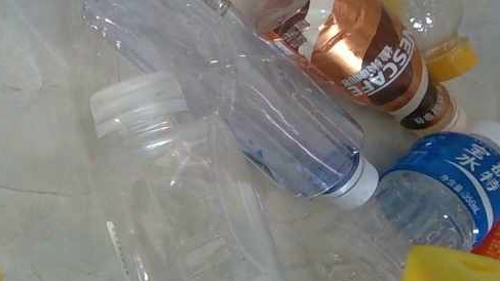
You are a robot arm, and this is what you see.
Input: If a crop mistakenly cut the white cap @ 494,130 out of the photo, which half was kept, right or left?
Output: left
Input: If sunlight bounced off a mirror at the brown Nescafe bottle @ 316,11 and landed on the white cap @ 494,130, which way in the frame would the reflected light travel, left or right?
Output: right
Input: Would at least one of these be false in the camera view: 'the brown Nescafe bottle @ 316,11 is right of the gripper', 'the gripper is left of the brown Nescafe bottle @ 316,11'?
Output: no
